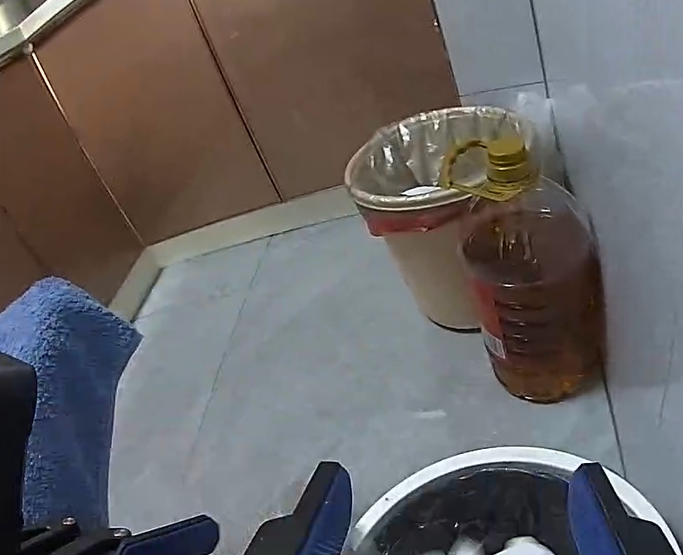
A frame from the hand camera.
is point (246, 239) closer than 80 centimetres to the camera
No
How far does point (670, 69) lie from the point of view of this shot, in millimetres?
181 millimetres
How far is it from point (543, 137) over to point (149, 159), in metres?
0.885 metres
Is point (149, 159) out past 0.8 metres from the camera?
Yes
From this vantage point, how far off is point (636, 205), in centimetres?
30.9 centimetres
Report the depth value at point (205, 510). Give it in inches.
28.9 inches
